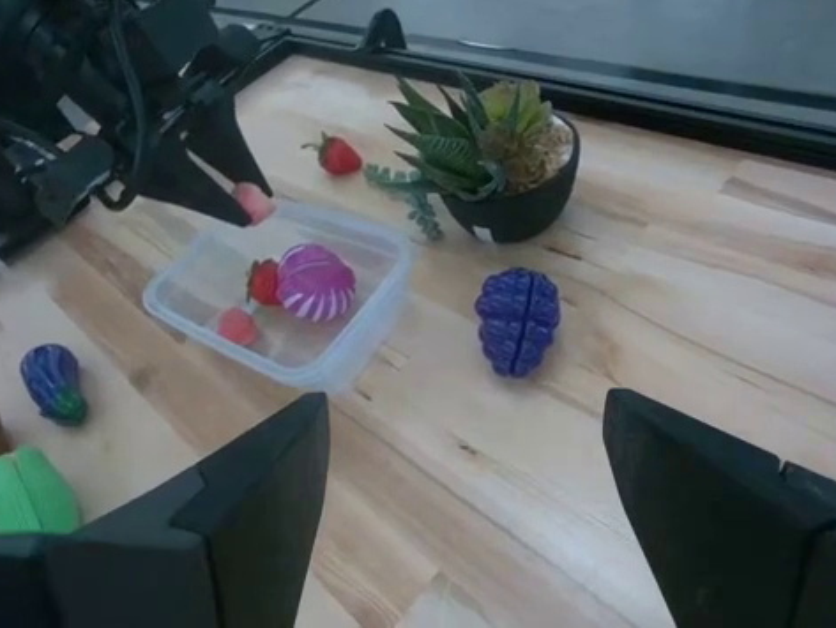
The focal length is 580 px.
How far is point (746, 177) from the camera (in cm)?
39.8
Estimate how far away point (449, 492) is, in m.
0.306
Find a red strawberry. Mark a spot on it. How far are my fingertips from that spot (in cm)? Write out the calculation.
Where the fingertips would meet: at (470, 410), depth: about 10.9 cm
Red strawberry: at (338, 158), depth: about 50.7 cm
Forward = object depth - fingertip depth = 50.7 - 10.9 = 39.8 cm
Right of the fingertips: about -7.8 cm
Down from the fingertips: about -15.5 cm
Total distance = sqrt(forward^2 + right^2 + down^2) = sqrt(39.8^2 + (-7.8)^2 + (-15.5)^2) = 43.4 cm
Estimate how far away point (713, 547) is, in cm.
7.4
